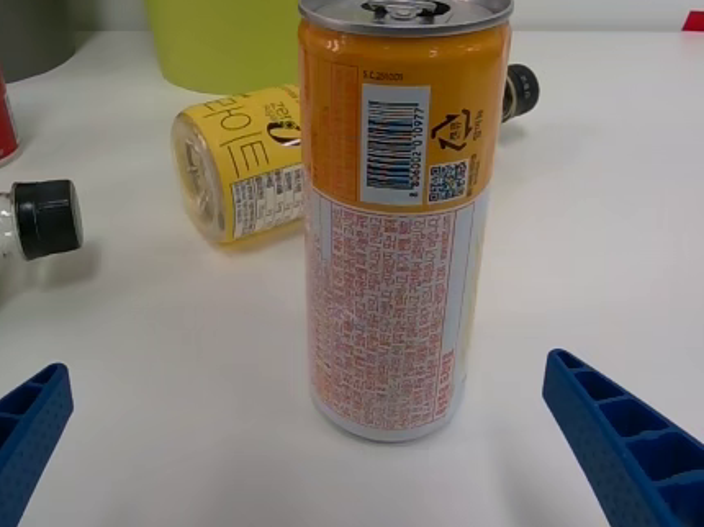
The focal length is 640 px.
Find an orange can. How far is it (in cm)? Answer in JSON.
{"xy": [401, 110], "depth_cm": 14.3}
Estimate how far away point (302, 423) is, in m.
0.212
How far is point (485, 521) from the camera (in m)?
0.181
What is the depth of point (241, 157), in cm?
26.8
